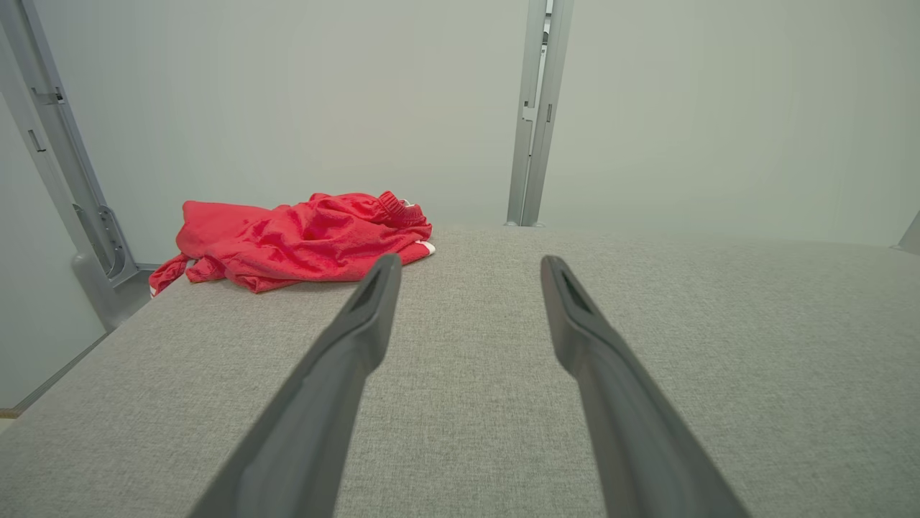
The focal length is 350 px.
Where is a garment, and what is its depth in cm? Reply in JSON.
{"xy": [318, 239], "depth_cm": 33.6}
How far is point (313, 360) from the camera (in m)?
0.069
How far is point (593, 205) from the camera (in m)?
0.788
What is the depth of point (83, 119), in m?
0.727
